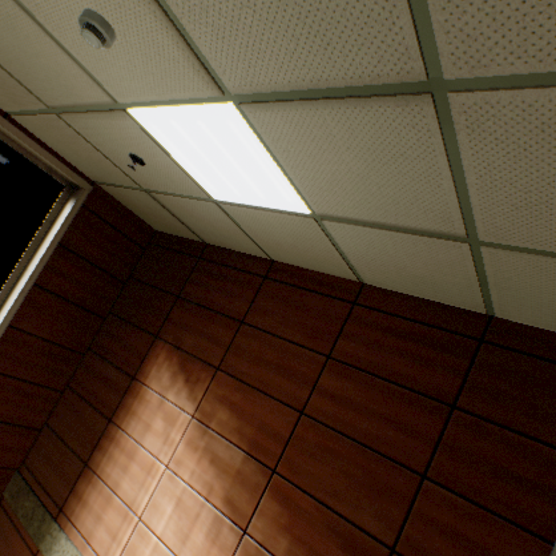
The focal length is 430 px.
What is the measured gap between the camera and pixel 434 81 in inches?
60.2

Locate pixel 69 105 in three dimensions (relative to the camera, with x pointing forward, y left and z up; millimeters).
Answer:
(3108, 1506, 1226)

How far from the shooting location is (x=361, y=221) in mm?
2645

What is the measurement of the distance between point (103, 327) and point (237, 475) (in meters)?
2.72

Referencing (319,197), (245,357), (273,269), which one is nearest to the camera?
(319,197)

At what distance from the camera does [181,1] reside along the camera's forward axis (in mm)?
1711

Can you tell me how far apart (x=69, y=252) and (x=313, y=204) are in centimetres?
318

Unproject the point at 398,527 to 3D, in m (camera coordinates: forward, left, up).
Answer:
(2.66, -0.77, -1.62)

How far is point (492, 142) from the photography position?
1.63 metres

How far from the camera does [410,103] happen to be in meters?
1.64

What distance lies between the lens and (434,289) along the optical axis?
120 inches

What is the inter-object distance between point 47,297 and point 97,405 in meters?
1.31

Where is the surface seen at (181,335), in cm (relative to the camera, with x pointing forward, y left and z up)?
(439, 102, -62)

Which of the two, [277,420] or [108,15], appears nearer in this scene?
[108,15]

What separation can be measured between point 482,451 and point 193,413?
2.40 metres

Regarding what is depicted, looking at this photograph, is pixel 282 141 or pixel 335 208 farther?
pixel 335 208

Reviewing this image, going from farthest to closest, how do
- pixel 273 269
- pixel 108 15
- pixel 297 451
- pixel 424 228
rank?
pixel 273 269
pixel 297 451
pixel 424 228
pixel 108 15

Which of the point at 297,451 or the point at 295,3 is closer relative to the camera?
the point at 295,3

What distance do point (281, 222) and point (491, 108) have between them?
6.19ft

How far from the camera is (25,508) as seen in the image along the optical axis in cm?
427

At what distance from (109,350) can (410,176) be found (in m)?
4.04

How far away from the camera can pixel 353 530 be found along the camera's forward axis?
2.77 metres

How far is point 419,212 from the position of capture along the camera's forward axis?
2260mm
